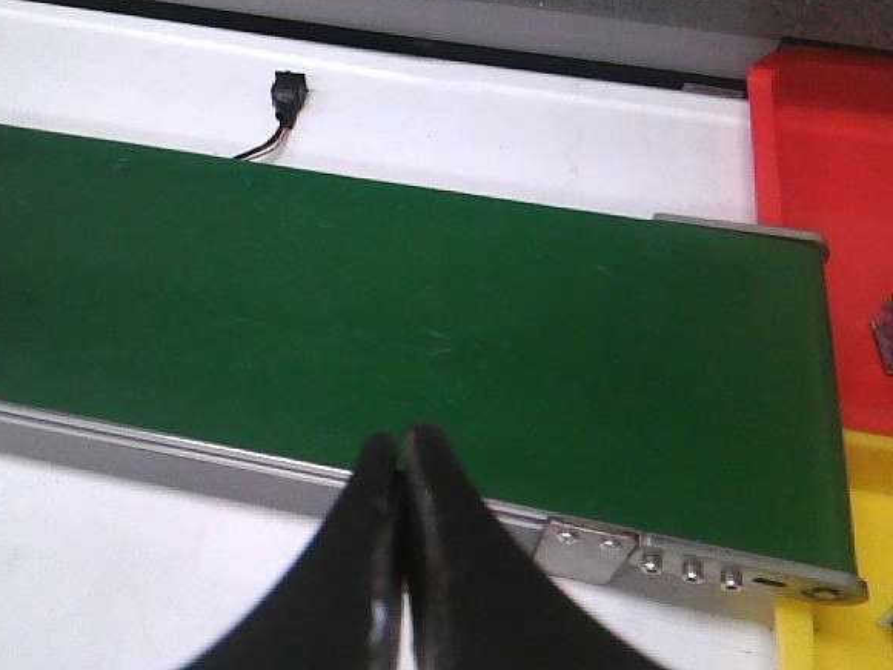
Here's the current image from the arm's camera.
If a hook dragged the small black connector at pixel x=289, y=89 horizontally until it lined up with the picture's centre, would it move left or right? right
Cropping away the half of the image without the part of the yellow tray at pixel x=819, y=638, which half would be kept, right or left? right
